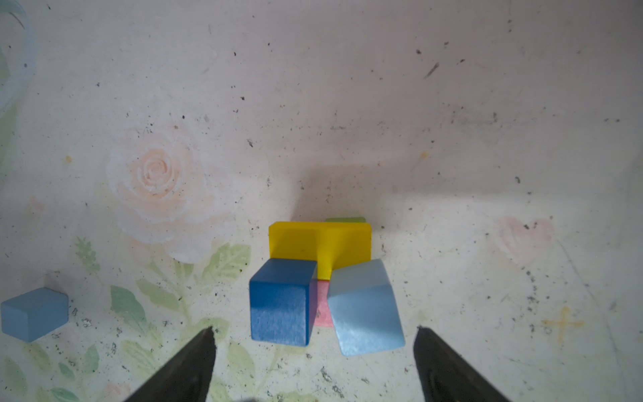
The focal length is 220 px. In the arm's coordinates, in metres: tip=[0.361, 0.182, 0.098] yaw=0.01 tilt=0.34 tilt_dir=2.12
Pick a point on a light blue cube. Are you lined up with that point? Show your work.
Light blue cube: pixel (365, 310)
Where the gripper would land: (322, 304)
Offset right in the picture ≈ 0.022 m
Offset up in the picture ≈ 0.009 m (measured in the arm's xy plane; from this camera angle, the point appears below the landing spot)
Picture right, in the arm's axes = (cos(yaw), sin(yaw)) = (cos(0.01), sin(0.01)) = (1.000, 0.010)
Picture up, in the arm's axes = (-sin(yaw), cos(yaw)) = (-0.010, 1.000)
Move = offset right × picture right + offset up × picture up = 0.022 × (1.000, 0.010) + 0.009 × (-0.010, 1.000) = (0.022, 0.009) m
New position = tip + move = (0.361, 0.182) + (0.022, 0.009) = (0.383, 0.191) m
Length of the move = √(0.022² + 0.009²) = 0.024 m
Lined up (within 0.02 m)? 0.024 ≥ 0.02, so no
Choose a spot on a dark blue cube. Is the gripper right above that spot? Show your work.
Dark blue cube: pixel (280, 302)
Where the gripper would land: (322, 304)
Offset right in the picture ≈ -0.017 m
Offset up in the picture ≈ 0.009 m
Picture right, in the arm's axes = (cos(yaw), sin(yaw)) = (cos(0.01), sin(0.01)) = (1.000, 0.010)
Picture up, in the arm's axes = (-sin(yaw), cos(yaw)) = (-0.010, 1.000)
Move = offset right × picture right + offset up × picture up = -0.017 × (1.000, 0.010) + 0.009 × (-0.010, 1.000) = (-0.017, 0.009) m
New position = tip + move = (0.361, 0.182) + (-0.017, 0.009) = (0.344, 0.191) m
Length of the move = √((-0.017)² + 0.009²) = 0.019 m
Lined up (within 0.02 m)? 0.019 < 0.02, so yes
